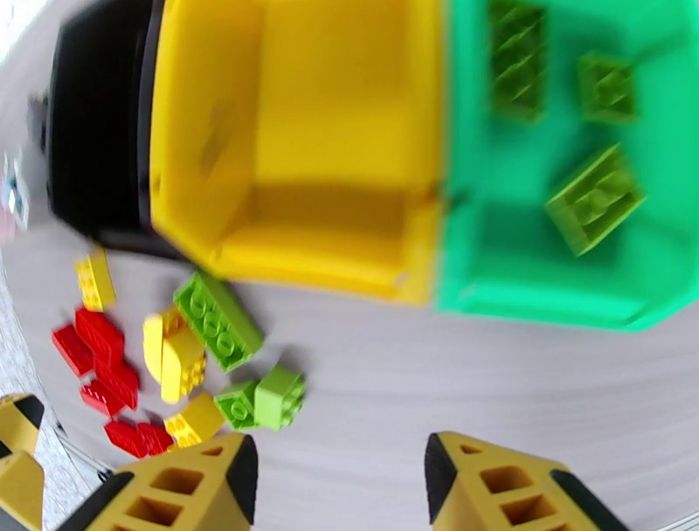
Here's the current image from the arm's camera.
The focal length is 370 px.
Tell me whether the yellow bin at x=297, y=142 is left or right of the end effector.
left
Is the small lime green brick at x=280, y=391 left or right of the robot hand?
left
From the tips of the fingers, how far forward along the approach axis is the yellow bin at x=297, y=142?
14.8 centimetres
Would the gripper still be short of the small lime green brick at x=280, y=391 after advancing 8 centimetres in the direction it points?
yes
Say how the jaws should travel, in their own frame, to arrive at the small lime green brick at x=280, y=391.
left: 4.5 centimetres, then down: 8.6 centimetres, then forward: 10.5 centimetres
